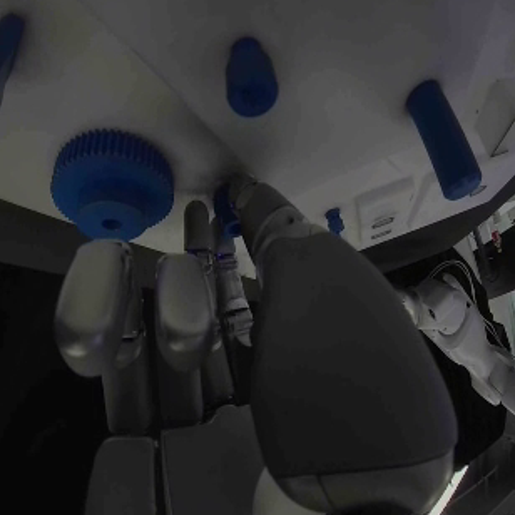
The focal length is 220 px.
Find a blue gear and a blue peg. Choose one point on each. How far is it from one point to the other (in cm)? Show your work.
Blue gear: pixel (111, 179), depth ≈ 8.1 cm
Blue peg: pixel (253, 76), depth ≈ 4.9 cm
Gap in the image plane ≈ 6.7 cm
Depth gap = 8.1 − 4.9 = 3.2 cm
Straight-line distance = √(gap in the image plane² + depth gap²) = √(6.7² + 3.2²) = 7.4 cm
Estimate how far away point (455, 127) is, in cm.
6.6
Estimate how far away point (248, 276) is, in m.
0.33
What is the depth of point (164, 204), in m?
0.11
